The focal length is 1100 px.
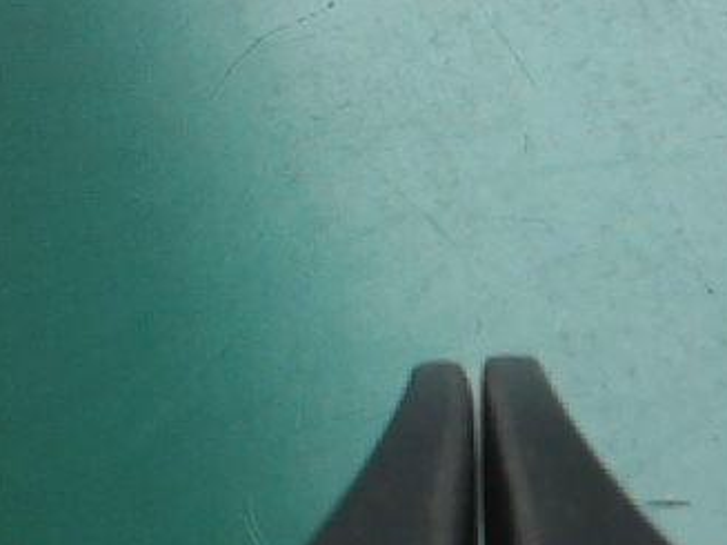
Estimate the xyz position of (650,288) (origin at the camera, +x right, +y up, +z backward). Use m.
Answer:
(0.066, -0.004, -0.249)

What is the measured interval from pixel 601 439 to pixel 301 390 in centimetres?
6.7

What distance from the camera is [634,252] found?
253 millimetres

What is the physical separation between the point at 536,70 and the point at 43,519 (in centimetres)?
15.6

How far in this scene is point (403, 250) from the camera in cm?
26.4

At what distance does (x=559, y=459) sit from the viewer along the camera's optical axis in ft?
0.309

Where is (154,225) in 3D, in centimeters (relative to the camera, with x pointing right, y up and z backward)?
(-5.1, 1.2, -27.9)

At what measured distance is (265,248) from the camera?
271 millimetres

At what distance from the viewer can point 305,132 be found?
283mm

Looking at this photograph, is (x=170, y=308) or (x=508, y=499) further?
(x=170, y=308)

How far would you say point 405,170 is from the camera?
0.896ft

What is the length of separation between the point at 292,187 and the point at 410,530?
0.645 ft

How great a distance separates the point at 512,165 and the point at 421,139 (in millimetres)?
25

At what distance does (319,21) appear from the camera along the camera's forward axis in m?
0.299

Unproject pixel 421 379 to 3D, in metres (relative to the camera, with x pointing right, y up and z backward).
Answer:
(0.006, -0.011, -0.113)

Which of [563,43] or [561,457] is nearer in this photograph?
[561,457]

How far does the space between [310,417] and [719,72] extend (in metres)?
0.132

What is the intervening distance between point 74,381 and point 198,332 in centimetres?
3.0

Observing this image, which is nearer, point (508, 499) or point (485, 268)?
point (508, 499)

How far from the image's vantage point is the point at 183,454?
25.2 centimetres

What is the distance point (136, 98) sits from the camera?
297 millimetres
